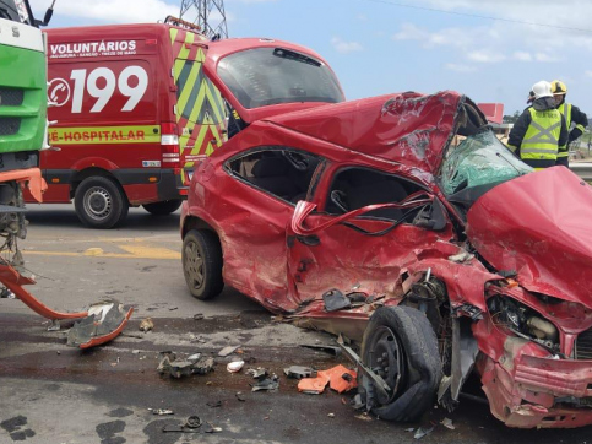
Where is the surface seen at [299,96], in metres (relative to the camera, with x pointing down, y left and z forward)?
(-1.07, -0.03, 5.42)

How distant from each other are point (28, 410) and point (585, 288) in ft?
9.40

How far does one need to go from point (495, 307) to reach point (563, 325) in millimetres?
286

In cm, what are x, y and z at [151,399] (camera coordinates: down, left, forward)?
(101, 82, 348)

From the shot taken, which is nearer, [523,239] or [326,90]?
[523,239]

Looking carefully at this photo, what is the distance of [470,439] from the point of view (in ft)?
10.1

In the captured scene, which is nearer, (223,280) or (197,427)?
(197,427)

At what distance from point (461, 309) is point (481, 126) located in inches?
56.9

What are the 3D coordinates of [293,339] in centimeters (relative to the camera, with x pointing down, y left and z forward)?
(83, 2, 444)

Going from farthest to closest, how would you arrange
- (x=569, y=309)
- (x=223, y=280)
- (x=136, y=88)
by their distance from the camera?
(x=136, y=88) → (x=223, y=280) → (x=569, y=309)

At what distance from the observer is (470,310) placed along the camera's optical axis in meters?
2.95

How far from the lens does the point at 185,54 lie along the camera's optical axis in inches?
357

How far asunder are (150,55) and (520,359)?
7.25 meters

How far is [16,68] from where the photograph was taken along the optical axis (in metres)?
3.91

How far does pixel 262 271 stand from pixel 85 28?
6.03 meters

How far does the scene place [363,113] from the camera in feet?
13.2

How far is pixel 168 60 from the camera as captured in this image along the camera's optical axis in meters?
8.69

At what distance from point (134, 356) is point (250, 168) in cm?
170

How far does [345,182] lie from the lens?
4.16m

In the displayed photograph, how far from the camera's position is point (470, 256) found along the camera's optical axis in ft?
10.6

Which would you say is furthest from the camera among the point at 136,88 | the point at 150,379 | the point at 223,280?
the point at 136,88

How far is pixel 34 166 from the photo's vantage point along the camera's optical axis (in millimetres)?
4347

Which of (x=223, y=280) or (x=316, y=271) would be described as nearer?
(x=316, y=271)
